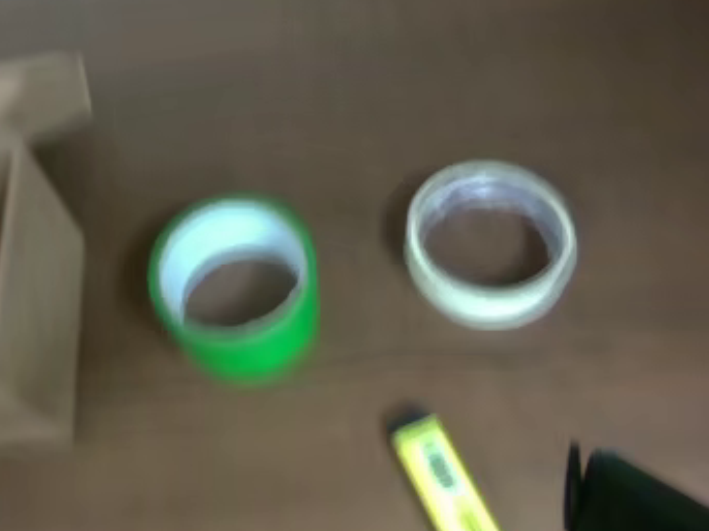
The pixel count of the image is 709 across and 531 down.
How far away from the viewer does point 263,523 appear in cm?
34.1

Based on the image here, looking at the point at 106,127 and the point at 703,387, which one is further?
the point at 106,127

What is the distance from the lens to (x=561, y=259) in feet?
1.270

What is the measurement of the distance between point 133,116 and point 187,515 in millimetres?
279

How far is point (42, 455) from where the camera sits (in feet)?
1.157

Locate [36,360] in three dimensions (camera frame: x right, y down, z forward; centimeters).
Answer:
(-15.9, 4.8, 31.9)

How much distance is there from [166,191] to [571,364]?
267 mm

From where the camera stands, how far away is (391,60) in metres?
0.490

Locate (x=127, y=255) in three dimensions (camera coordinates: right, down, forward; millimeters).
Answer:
(-145, -6, 413)

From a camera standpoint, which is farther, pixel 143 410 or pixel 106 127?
pixel 106 127

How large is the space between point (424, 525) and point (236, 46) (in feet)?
1.166

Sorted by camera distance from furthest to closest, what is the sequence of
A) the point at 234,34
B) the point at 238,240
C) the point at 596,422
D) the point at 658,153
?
the point at 234,34
the point at 658,153
the point at 238,240
the point at 596,422

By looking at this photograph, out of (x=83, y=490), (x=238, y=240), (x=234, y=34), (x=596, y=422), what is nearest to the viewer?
(x=83, y=490)

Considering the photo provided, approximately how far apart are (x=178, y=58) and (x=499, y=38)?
0.778 feet

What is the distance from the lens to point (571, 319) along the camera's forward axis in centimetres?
39.6

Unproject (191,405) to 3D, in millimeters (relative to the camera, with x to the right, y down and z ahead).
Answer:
(-91, 78, 368)

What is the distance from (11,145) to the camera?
1.097ft

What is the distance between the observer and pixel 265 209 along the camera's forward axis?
0.369 m

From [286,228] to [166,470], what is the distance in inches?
5.73

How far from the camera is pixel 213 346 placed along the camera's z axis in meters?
0.339

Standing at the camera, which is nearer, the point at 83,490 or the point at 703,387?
the point at 83,490

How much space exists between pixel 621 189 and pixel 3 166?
367mm

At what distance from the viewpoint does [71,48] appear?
1.644 feet
